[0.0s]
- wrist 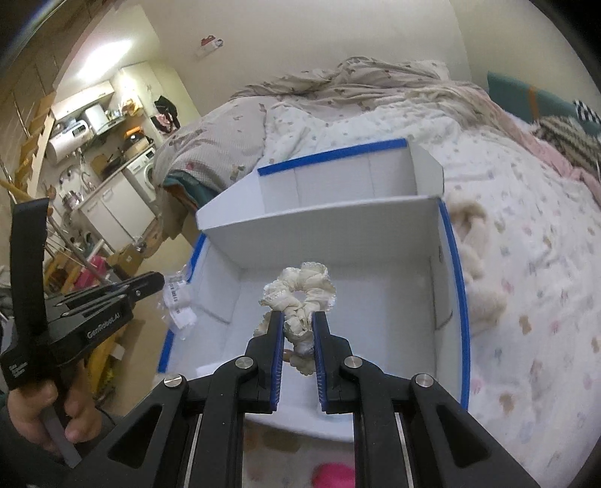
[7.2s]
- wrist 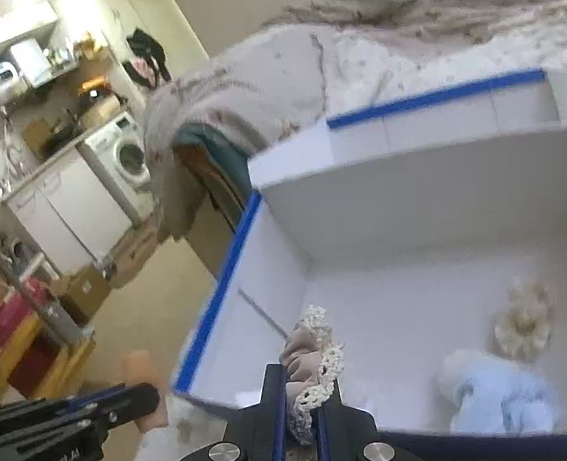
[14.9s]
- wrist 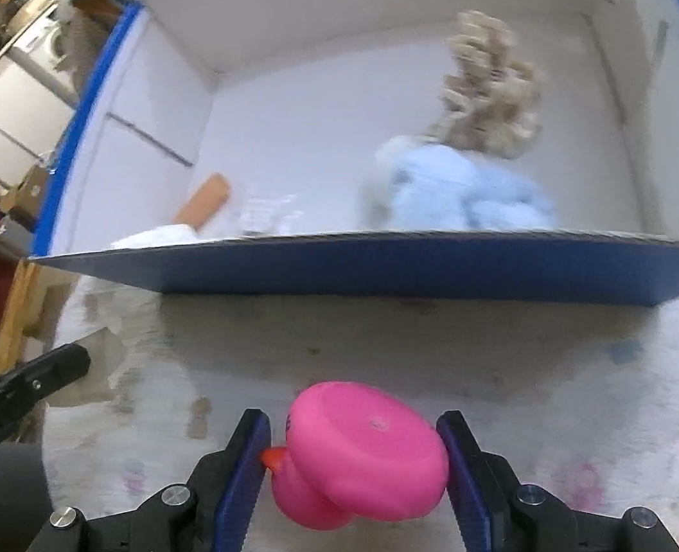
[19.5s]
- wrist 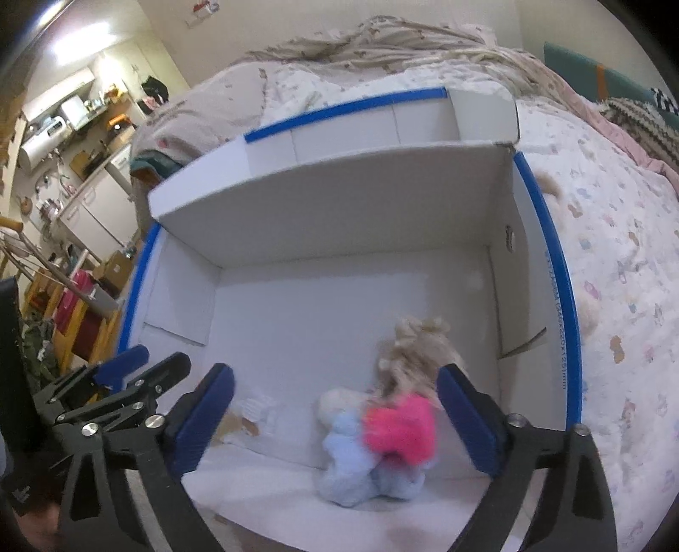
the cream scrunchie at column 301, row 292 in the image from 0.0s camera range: 142 millimetres
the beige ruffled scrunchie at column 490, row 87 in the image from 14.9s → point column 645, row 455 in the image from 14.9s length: 197 millimetres
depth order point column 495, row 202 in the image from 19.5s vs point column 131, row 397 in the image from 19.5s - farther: point column 495, row 202 in the image from 19.5s
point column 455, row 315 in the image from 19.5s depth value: 213 millimetres
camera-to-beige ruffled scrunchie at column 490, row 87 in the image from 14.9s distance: 177 millimetres
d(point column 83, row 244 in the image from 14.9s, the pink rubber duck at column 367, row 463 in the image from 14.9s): 231 millimetres
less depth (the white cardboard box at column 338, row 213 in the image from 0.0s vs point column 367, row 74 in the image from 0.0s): the white cardboard box at column 338, row 213 in the image from 0.0s
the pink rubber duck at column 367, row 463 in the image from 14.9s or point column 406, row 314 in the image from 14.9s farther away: point column 406, row 314 in the image from 14.9s
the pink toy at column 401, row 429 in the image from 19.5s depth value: 135 millimetres
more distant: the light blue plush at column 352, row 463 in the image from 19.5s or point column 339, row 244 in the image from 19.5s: point column 339, row 244 in the image from 19.5s
